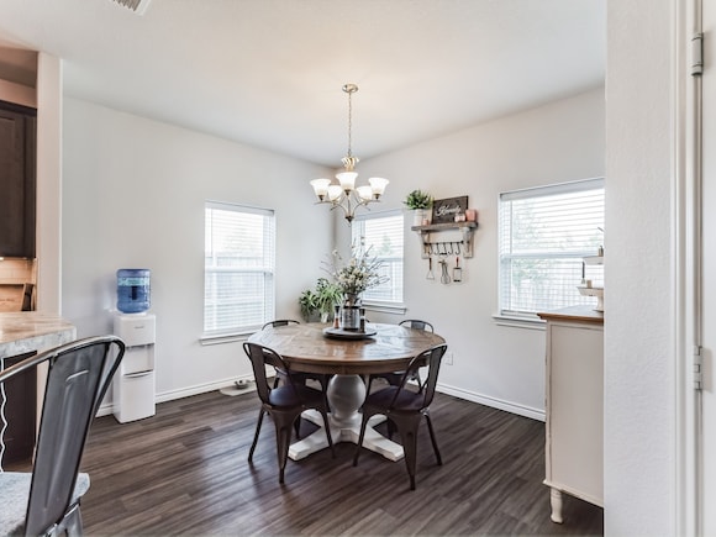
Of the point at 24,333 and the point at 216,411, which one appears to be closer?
the point at 24,333

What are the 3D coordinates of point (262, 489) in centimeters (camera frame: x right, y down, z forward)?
(-58, 134, 222)

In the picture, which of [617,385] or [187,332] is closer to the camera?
[617,385]

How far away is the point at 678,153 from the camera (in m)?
1.14

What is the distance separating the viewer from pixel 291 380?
246cm

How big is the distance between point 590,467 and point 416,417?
920mm

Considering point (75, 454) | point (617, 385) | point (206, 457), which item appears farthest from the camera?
point (206, 457)

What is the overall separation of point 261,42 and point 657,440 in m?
2.86

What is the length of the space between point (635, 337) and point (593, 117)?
99.6 inches

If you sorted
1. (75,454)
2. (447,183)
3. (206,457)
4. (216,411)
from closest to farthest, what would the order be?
(75,454), (206,457), (216,411), (447,183)

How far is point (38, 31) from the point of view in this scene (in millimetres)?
2261

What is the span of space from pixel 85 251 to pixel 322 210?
2.81 metres

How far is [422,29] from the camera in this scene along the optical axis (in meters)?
2.27

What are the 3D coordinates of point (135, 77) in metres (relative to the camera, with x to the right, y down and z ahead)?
(-1.73, -1.49, 2.81)

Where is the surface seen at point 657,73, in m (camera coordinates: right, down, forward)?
(0.98, -0.64, 1.22)

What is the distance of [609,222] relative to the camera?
135 cm

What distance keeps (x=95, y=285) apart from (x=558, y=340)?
3711 mm

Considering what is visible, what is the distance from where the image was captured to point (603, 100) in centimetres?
302

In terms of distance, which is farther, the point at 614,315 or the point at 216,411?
the point at 216,411

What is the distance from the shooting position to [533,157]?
11.2ft

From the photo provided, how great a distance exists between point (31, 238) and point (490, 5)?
11.1 feet

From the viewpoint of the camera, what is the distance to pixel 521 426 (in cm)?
320

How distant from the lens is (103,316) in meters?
3.36
